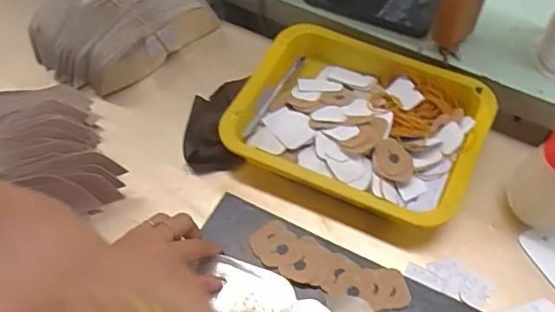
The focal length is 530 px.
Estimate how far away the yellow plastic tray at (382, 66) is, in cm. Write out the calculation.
Endpoints: (249, 78), (474, 168)
Actual span: about 26.4 cm
Span in the image = sqrt((474 - 249)^2 + (168 - 78)^2) = 242 px
Depth = focal length * actual span / span in the image = 530 * 26.4 / 242 = 57.8 cm
